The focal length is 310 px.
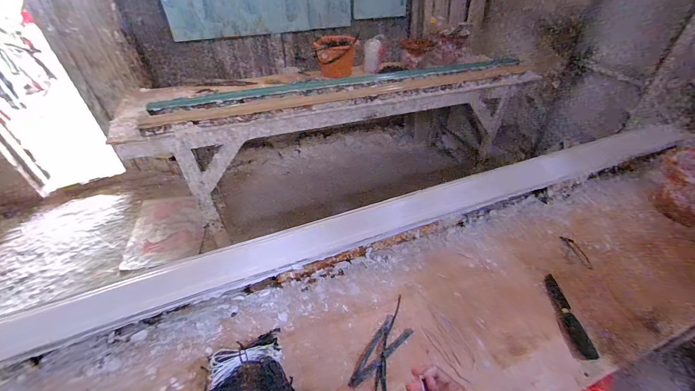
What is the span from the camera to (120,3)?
1.715 m

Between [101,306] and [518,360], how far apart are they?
0.930 m

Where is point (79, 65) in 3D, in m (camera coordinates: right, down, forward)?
(-1.484, -0.722, 1.693)

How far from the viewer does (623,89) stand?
162.7 centimetres

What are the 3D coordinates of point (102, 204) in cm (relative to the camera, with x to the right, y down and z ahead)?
(-163.8, 6.0, 204.1)

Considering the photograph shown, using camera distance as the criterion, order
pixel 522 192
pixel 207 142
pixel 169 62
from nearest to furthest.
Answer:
pixel 522 192 < pixel 207 142 < pixel 169 62

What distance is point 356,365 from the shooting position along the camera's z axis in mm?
615

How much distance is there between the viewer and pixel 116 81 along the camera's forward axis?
1756mm

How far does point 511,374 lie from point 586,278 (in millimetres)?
363

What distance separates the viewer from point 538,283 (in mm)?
771

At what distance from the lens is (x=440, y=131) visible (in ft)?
8.234

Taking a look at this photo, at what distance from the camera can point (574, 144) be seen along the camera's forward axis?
2.022 metres

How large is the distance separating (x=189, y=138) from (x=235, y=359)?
41.73 inches

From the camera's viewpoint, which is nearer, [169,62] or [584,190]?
[584,190]

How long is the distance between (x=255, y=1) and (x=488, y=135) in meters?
1.750

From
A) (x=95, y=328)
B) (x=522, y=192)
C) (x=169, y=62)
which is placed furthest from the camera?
(x=169, y=62)

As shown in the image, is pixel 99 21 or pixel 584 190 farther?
pixel 99 21

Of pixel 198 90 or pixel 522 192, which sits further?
pixel 198 90

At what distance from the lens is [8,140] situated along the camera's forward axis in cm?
182.2

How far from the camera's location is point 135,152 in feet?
4.199

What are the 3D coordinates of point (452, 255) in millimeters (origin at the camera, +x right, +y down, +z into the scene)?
(285, 164, 828)

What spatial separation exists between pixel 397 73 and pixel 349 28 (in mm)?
528

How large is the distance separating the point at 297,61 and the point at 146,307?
1.877 m
